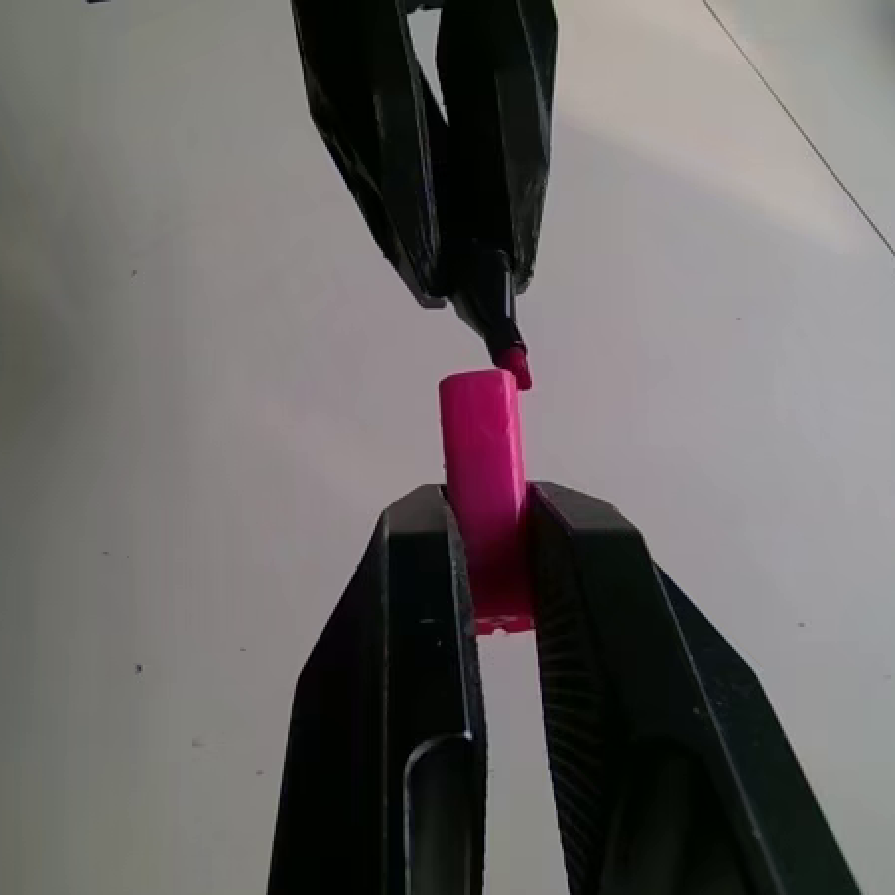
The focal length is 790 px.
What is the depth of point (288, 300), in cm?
23.5
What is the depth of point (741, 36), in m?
0.359
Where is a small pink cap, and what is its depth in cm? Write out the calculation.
Pixel: (485, 473)
Edge pixels: (476, 371), (498, 628)
Size in pixels = √((498 - 476)² + (628 - 371)²) = 258 px
True size ≈ 3.3 cm
Depth = focal length · true size / size in pixels = 790 · 3.3 / 258 = 10.1 cm
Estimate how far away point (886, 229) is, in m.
0.299
